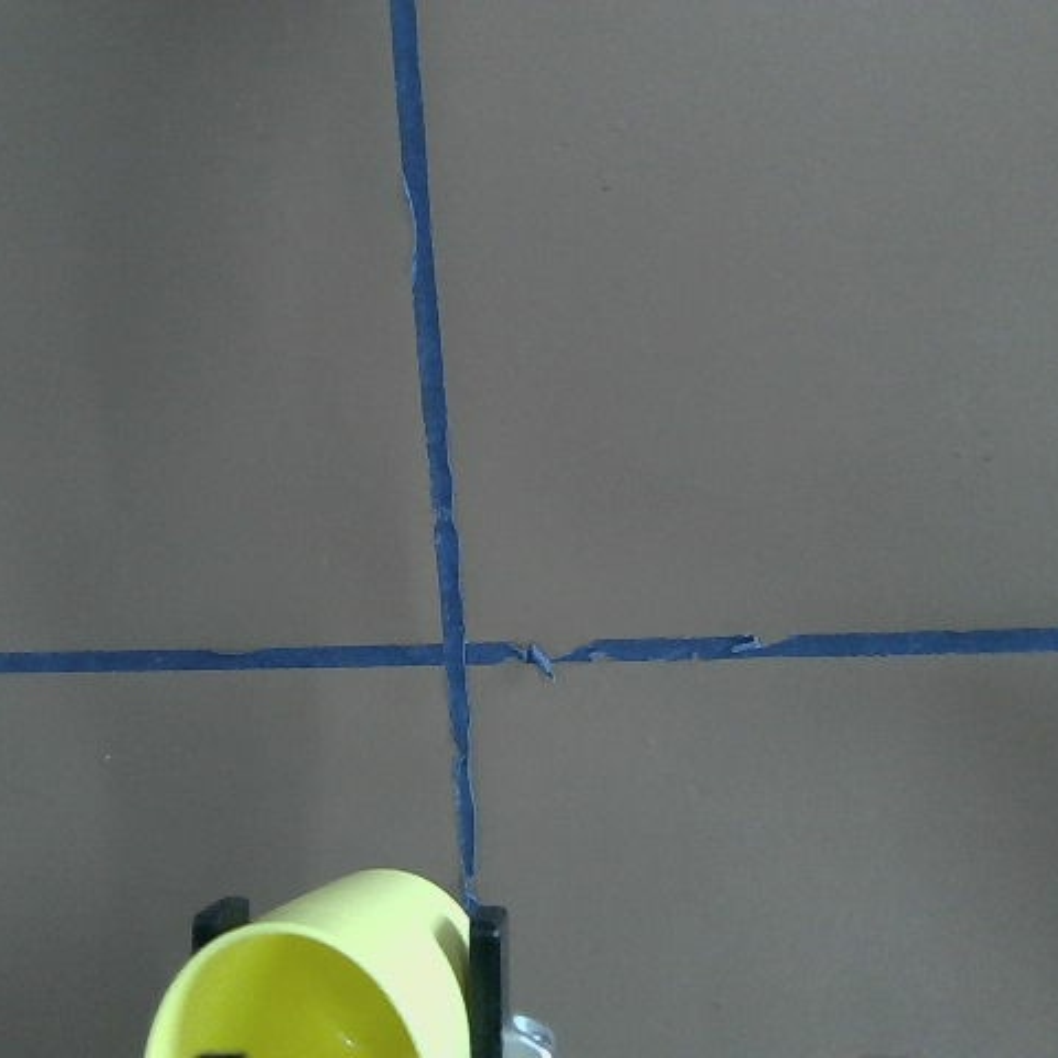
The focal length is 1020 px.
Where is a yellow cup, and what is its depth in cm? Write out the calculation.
Location: (351, 1001)
Endpoints: (190, 963), (466, 963)
Size in the image = 466 - 190 = 276 px
True size ~ 6.8 cm
Distance from the camera = focal length * true size / size in the image = 1020 * 6.8 / 276 = 25.1 cm
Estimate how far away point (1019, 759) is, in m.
0.413
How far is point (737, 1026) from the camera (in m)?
0.451
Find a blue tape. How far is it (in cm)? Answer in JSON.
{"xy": [444, 594], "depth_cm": 43.5}
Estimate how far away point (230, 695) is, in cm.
45.7
